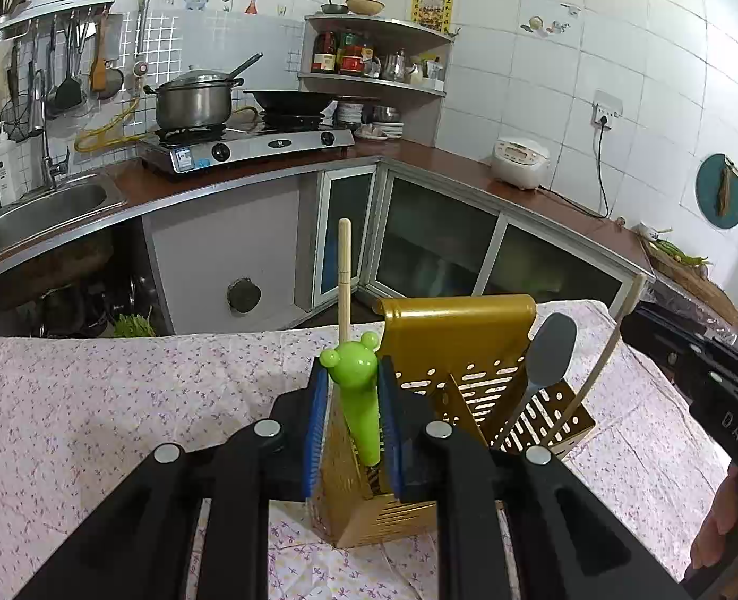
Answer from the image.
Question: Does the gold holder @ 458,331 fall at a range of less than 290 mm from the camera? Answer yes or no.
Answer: yes

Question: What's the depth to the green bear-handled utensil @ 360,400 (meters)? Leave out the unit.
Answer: 0.122

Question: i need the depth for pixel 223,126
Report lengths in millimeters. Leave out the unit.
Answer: 813

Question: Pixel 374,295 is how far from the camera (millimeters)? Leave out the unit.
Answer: 1532

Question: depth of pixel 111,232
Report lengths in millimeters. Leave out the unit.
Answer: 644

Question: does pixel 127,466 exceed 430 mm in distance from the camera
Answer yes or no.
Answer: no

